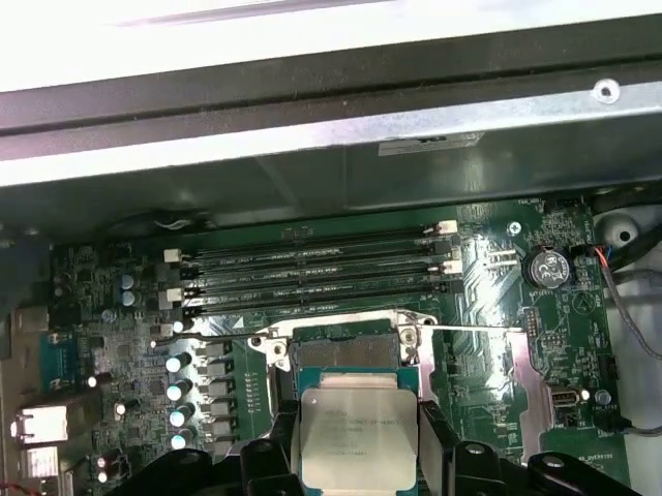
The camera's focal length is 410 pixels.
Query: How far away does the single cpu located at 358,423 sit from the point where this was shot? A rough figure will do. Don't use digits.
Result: fourteen centimetres
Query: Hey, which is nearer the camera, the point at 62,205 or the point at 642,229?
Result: the point at 62,205
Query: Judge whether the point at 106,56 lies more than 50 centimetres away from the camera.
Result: no
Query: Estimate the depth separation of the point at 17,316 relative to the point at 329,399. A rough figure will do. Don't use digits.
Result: six centimetres
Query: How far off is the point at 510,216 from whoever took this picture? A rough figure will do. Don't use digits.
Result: twenty-two centimetres
